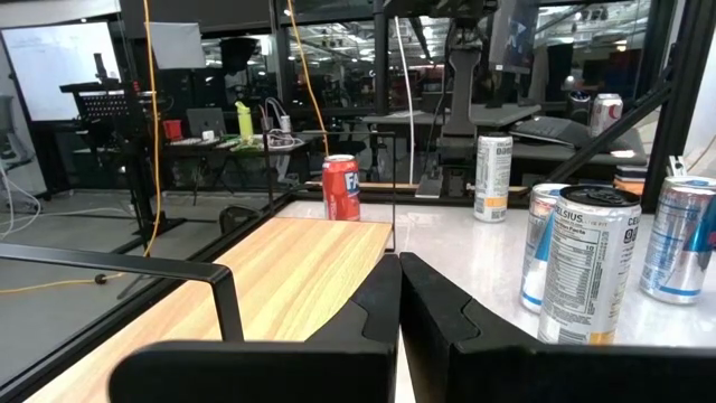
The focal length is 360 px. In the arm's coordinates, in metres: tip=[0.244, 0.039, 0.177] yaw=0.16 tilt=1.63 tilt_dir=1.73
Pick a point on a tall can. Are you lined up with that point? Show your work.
Tall can: pixel (597, 212)
Going straight down, the gripper lands: below the image
Offset right in the image ≈ 0.158 m
Offset up in the image ≈ 0.145 m
Image right, in the arm's axes = (cos(yaw), sin(yaw)) = (cos(0.16), sin(0.16)) = (0.987, 0.159)
Image up, in the arm's axes = (-sin(yaw), cos(yaw)) = (-0.159, 0.987)
Move = offset right × image right + offset up × image up = 0.158 × (0.987, 0.159) + 0.145 × (-0.159, 0.987) = (0.133, 0.168) m
New position = tip + move = (0.244, 0.039) + (0.133, 0.168) = (0.377, 0.207) m
Length of the move = √(0.133² + 0.168²) = 0.214 m
Lined up (within 0.02 m)? 0.214 ≥ 0.02, so no
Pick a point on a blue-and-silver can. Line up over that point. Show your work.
Blue-and-silver can: pixel (545, 191)
Going straight down, the gripper lands: below the image
Offset right in the image ≈ 0.179 m
Offset up in the image ≈ 0.262 m
Image right, in the arm's axes = (cos(yaw), sin(yaw)) = (cos(0.16), sin(0.16)) = (0.987, 0.159)
Image up, in the arm's axes = (-sin(yaw), cos(yaw)) = (-0.159, 0.987)
Move = offset right × image right + offset up × image up = 0.179 × (0.987, 0.159) + 0.262 × (-0.159, 0.987) = (0.135, 0.287) m
New position = tip + move = (0.244, 0.039) + (0.135, 0.287) = (0.379, 0.326) m
Length of the move = √(0.135² + 0.287²) = 0.317 m
Lined up already (within 0.02 m)? 0.317 ≥ 0.02, so no
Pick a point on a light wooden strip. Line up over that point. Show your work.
Light wooden strip: pixel (304, 261)
Going straight down, the gripper lands: below the image
Offset right in the image ≈ -0.080 m
Offset up in the image ≈ 0.296 m
Image right, in the arm's axes = (cos(yaw), sin(yaw)) = (cos(0.16), sin(0.16)) = (0.987, 0.159)
Image up, in the arm's axes = (-sin(yaw), cos(yaw)) = (-0.159, 0.987)
Move = offset right × image right + offset up × image up = -0.080 × (0.987, 0.159) + 0.296 × (-0.159, 0.987) = (-0.126, 0.279) m
New position = tip + move = (0.244, 0.039) + (-0.126, 0.279) = (0.118, 0.318) m
Length of the move = √((-0.126)² + 0.279²) = 0.306 m
Lined up already (within 0.02 m)? 0.306 ≥ 0.02, so no
